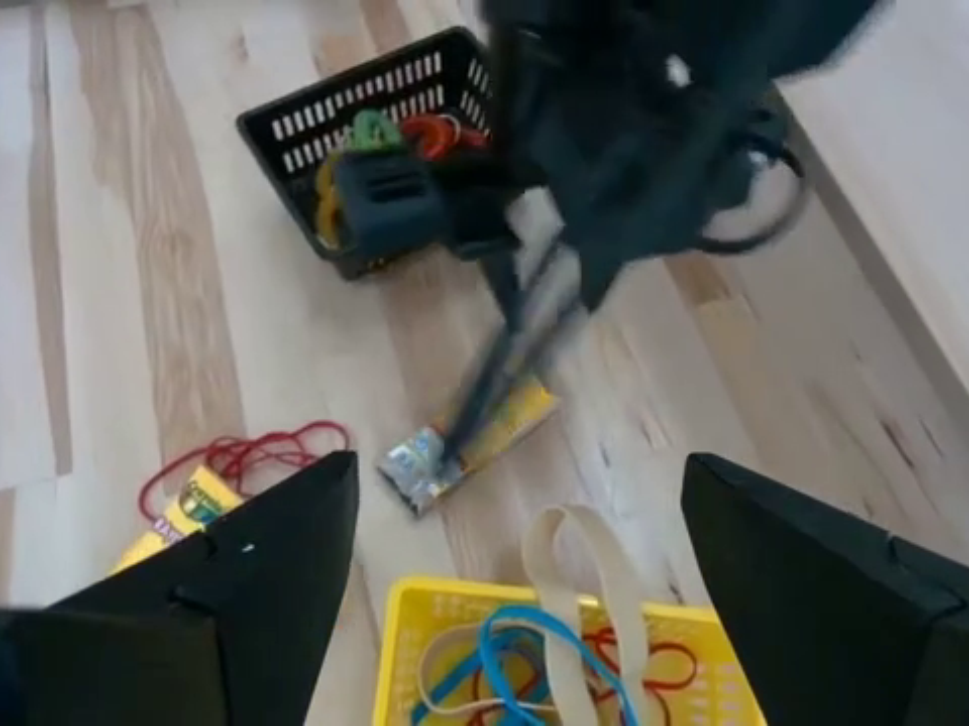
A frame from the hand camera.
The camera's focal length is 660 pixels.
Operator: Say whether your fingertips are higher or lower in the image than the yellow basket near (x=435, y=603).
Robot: In the image, the fingertips appear higher than the yellow basket near (x=435, y=603).
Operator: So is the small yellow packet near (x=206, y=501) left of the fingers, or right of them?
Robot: The small yellow packet near (x=206, y=501)? left.
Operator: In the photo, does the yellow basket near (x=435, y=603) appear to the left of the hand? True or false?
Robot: true
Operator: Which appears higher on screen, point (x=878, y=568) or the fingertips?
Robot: In the image, the fingertips appear higher than point (x=878, y=568).
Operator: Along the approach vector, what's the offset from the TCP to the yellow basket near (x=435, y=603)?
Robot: About 0.131 m.
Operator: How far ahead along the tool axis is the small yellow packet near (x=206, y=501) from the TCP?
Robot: 0.172 m from the fingertips.
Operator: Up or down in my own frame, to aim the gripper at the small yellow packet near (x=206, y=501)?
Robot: The gripper should go down.
